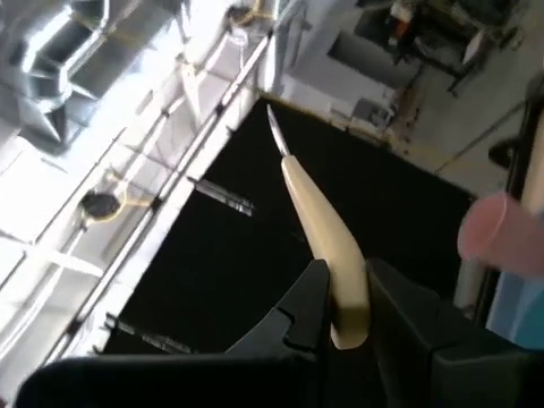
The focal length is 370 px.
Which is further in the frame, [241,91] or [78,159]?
[241,91]

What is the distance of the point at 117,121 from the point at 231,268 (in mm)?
2006

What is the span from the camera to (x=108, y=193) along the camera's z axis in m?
3.663

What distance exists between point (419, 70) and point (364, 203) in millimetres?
3053

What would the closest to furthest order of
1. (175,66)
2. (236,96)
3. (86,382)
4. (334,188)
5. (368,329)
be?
(86,382), (368,329), (334,188), (175,66), (236,96)

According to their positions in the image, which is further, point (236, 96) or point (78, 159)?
point (236, 96)

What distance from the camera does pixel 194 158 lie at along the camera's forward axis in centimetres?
383.1

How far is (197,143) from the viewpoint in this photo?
386.5cm

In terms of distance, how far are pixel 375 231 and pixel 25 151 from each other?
2.611 metres

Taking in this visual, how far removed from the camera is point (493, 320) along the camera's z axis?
0.427 meters

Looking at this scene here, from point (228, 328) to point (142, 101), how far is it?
2.447 m

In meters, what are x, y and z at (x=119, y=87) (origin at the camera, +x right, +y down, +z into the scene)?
(-1.263, -0.970, 3.212)

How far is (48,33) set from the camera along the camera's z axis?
93.10 inches

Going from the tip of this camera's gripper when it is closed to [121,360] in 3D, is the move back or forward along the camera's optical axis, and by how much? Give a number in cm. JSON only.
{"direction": "back", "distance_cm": 7.0}

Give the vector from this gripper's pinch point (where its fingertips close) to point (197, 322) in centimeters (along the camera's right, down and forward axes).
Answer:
(-39.4, 58.3, 180.0)

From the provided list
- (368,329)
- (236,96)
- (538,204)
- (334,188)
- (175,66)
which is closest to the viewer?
(368,329)

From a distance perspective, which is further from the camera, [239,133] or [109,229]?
[109,229]

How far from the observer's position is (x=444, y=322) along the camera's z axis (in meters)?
0.064

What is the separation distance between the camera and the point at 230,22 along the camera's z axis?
4382 mm

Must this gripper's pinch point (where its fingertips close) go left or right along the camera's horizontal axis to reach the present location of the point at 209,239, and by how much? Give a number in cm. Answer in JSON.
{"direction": "left", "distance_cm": 37.1}

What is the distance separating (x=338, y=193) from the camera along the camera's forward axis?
2.439 m

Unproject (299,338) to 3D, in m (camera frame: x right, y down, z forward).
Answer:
(0.005, 0.023, 0.062)

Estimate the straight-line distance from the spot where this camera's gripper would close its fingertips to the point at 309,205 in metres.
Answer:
0.031

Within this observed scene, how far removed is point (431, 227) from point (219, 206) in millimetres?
1421

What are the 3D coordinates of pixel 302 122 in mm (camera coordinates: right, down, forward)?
(223, -587, 2666)

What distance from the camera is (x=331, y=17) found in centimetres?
475.5

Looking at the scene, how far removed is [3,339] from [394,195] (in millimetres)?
3087
